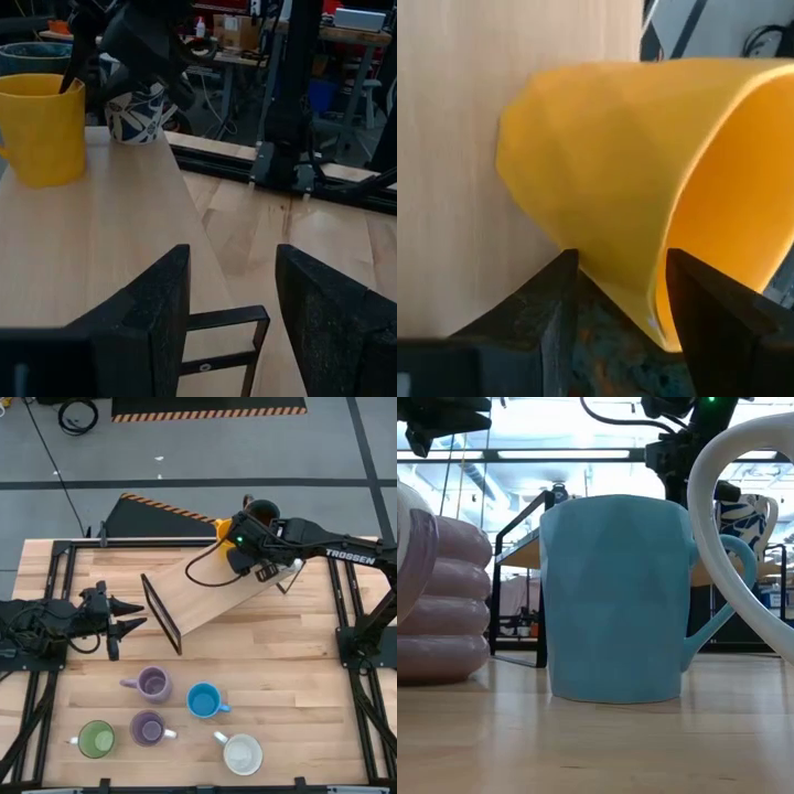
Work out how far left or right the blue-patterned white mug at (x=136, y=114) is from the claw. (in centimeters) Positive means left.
10.0
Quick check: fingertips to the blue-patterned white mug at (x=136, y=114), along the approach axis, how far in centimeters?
36.7
